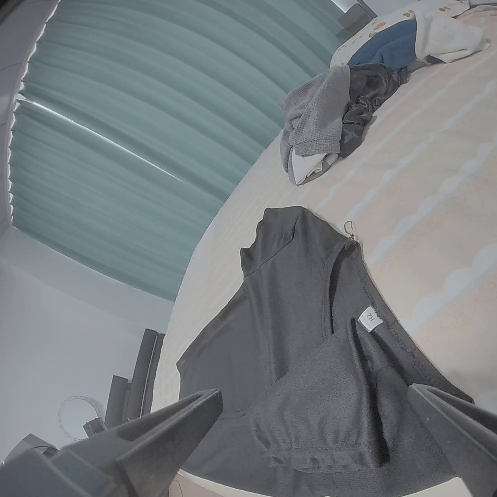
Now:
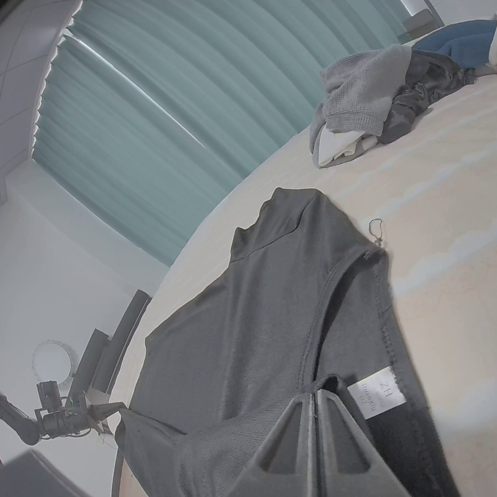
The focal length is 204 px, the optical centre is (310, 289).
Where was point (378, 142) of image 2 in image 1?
[338, 157]
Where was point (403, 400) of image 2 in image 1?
[382, 320]
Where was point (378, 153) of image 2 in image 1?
[340, 166]
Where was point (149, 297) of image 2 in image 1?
[160, 333]
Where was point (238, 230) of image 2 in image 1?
[243, 250]
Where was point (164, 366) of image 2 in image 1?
[207, 375]
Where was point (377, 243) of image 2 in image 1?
[351, 238]
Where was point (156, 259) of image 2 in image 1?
[157, 296]
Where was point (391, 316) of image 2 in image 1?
[367, 279]
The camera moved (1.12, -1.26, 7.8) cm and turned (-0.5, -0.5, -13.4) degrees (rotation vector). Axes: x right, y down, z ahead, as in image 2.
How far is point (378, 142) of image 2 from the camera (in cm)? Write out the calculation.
Same point in image 1: (338, 157)
Lens distortion: too large to triangulate
Depth by eye: about 24.7 cm
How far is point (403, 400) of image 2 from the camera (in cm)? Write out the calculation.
Same point in image 1: (382, 320)
Lens distortion: too large to triangulate
Depth by eye: about 8.1 cm
